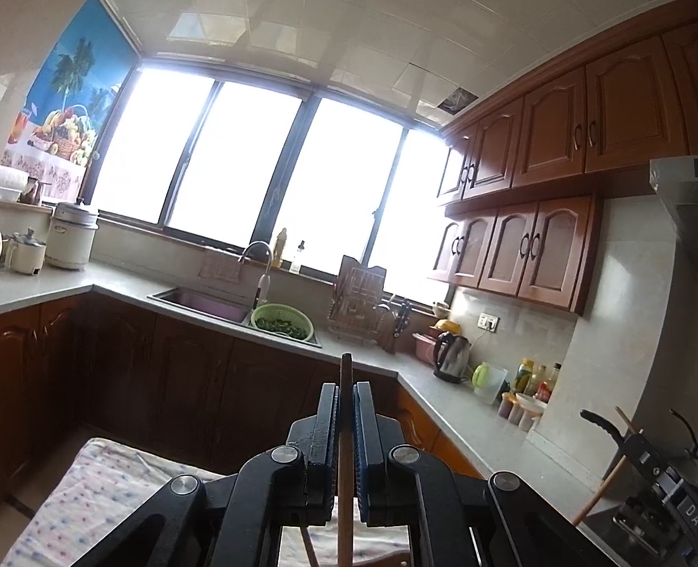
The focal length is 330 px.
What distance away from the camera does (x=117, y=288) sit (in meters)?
1.20

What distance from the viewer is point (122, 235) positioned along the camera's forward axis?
1.66 metres

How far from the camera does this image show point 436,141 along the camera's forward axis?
214.4 cm

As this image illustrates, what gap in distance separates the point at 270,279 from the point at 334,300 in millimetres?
386

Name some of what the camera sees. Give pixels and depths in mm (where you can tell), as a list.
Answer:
- green colander (284,324): 1594 mm
- wooden chopstick (345,533)
- spotted cloth (66,517)
- sink (204,303): 1602 mm
- kettle (451,356): 1514 mm

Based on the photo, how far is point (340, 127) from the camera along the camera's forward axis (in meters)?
2.06

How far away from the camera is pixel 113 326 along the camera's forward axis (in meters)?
1.15

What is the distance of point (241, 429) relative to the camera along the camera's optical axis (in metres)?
1.31

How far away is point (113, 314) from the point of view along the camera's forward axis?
1.14m

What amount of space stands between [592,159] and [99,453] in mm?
1445

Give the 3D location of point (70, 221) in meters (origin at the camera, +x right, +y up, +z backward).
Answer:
(-1.283, 0.319, -1.097)

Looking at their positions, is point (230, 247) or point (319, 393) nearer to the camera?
point (319, 393)

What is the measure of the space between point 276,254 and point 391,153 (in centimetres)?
107.0

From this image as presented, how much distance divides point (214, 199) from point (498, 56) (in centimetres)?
181.1

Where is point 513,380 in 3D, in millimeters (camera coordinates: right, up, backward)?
(790, -449, -1377)

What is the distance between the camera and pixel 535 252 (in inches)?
45.07

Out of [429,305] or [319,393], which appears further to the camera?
[429,305]

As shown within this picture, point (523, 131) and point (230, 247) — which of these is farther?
point (230, 247)
